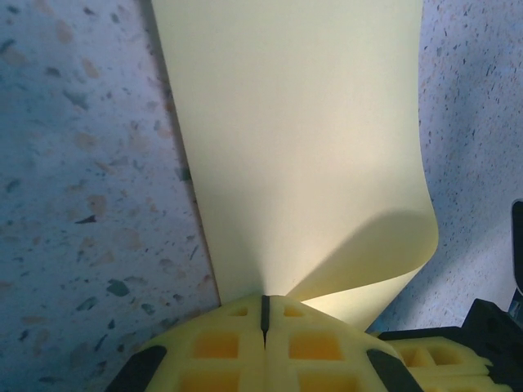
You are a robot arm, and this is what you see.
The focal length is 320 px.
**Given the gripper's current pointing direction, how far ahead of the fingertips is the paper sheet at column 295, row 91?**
Close to 1.7 cm.

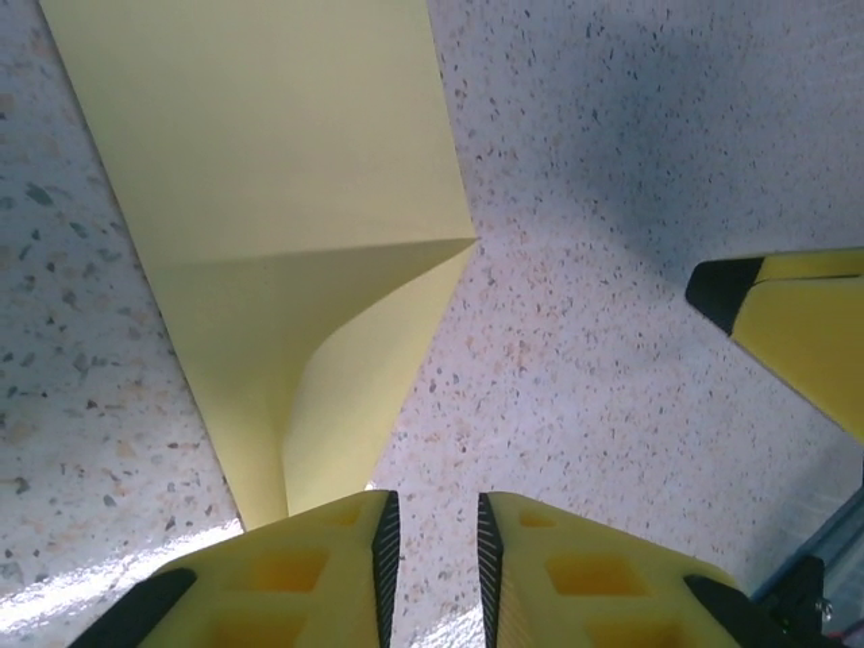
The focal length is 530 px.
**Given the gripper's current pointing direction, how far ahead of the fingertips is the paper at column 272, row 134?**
Close to 7.5 cm.

